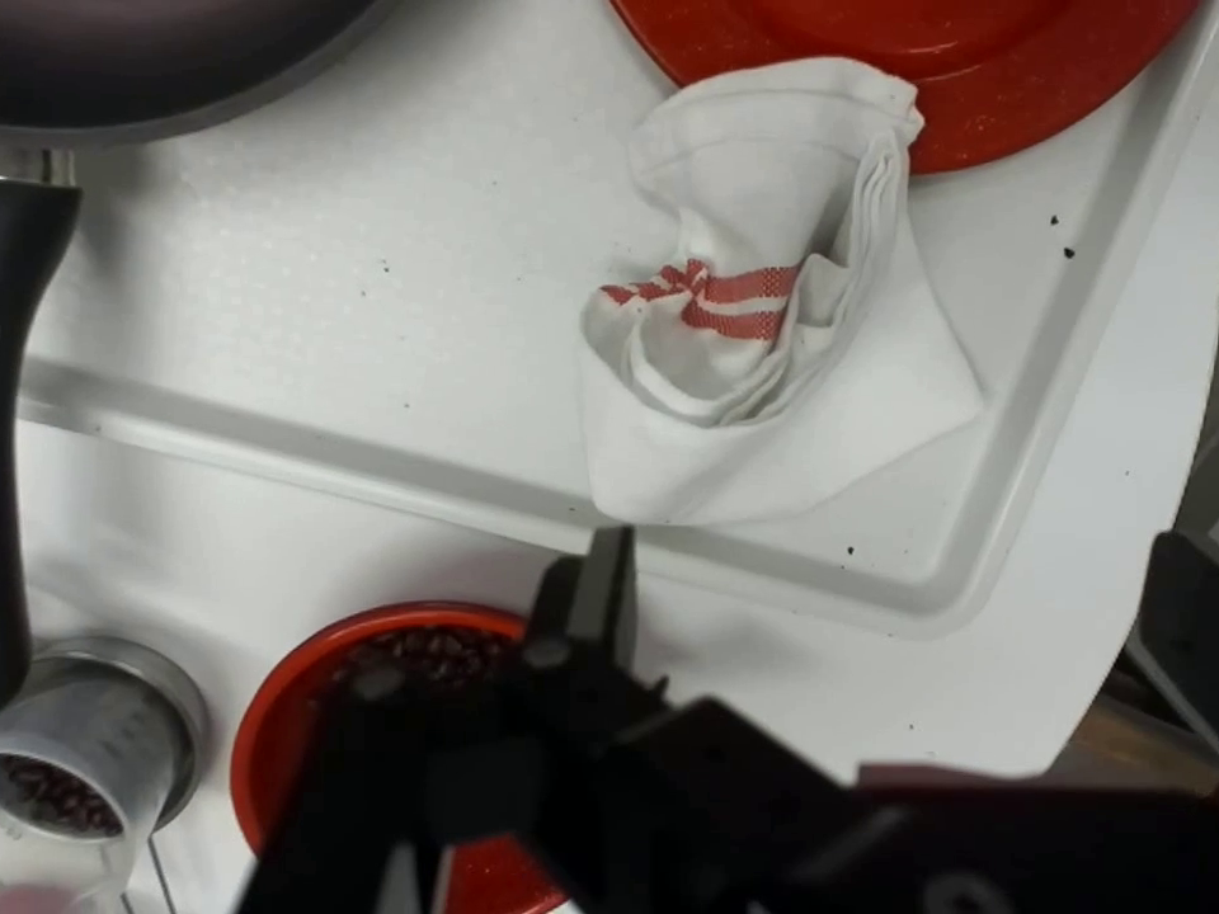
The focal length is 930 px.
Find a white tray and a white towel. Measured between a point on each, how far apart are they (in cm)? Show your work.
White tray: at (339, 258), depth ≈ 36.4 cm
White towel: at (775, 370), depth ≈ 30.7 cm
Difference across the image ≈ 17.3 cm
Depth difference = 36.4 - 30.7 = 5.7 cm
Distance = sqrt(difference across the image^2 + depth difference^2) = sqrt(17.3^2 + 5.7^2) = 18.2 cm
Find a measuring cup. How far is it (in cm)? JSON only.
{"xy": [29, 814], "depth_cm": 37.2}
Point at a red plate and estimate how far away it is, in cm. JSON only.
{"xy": [1017, 65], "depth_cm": 34.6}
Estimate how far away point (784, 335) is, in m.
0.308
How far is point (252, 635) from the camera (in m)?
0.412
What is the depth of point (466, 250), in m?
0.367
